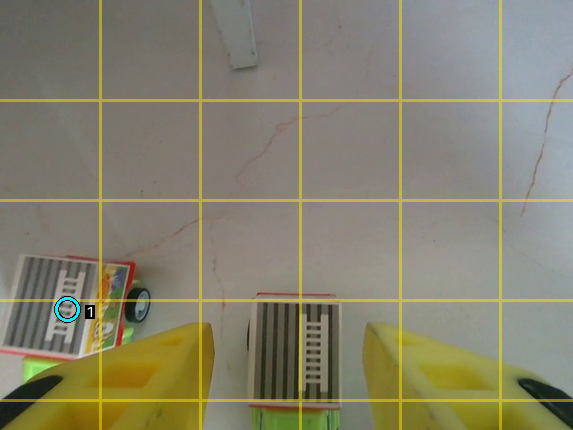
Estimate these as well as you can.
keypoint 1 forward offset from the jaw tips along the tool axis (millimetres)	9
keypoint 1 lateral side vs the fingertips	left
